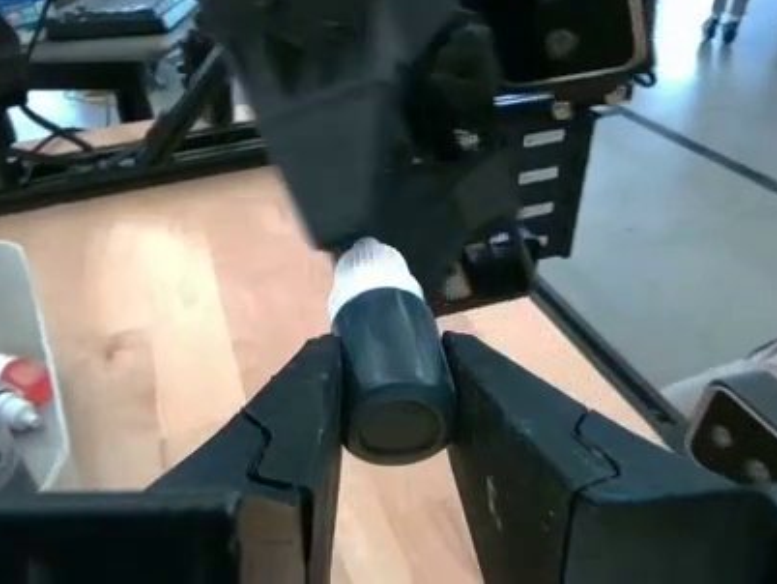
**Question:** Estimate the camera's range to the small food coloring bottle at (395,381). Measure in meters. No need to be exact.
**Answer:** 0.09 m

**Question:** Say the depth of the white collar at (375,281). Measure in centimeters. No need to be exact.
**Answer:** 11 cm

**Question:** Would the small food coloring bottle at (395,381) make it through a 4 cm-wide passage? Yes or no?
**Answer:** yes

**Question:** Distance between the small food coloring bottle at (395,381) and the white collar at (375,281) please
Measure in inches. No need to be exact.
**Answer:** 1 in

